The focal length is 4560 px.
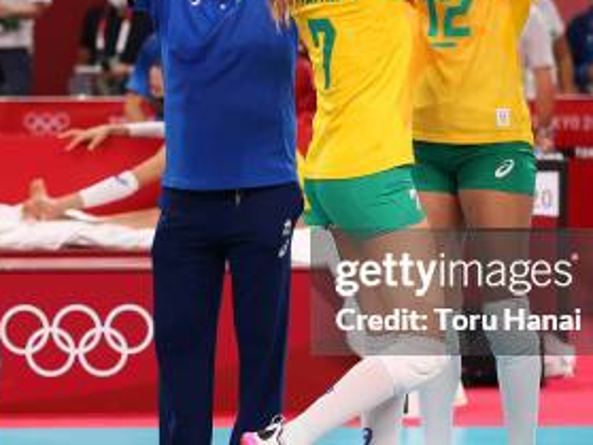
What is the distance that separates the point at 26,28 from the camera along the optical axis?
31011 millimetres

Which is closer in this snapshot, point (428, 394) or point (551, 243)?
point (428, 394)

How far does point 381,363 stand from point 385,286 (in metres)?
0.23

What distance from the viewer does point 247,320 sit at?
14.0 meters

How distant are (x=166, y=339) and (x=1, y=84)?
16599 mm

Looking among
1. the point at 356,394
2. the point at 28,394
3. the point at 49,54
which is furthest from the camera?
the point at 49,54

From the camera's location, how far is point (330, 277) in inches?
763

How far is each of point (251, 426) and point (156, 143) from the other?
792 centimetres

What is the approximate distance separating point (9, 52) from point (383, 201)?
17.9 metres

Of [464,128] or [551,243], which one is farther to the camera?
[551,243]

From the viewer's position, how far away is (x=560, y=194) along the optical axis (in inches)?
848

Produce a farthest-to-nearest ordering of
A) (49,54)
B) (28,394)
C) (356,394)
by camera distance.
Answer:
(49,54), (28,394), (356,394)

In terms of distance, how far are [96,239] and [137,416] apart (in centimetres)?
177

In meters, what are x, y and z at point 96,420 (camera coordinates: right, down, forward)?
(-0.84, 0.83, 19.05)

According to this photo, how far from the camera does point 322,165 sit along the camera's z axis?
43.4ft

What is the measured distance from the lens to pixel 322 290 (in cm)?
1956

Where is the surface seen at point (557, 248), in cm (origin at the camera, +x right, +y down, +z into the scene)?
(125, 12, 2191)

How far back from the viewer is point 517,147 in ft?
46.6

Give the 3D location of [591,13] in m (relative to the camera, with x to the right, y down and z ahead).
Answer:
(2.02, -1.42, 31.14)

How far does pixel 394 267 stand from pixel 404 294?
0.28ft

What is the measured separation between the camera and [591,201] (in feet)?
83.5

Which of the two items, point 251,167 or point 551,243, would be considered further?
point 551,243

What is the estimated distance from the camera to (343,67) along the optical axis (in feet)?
43.2
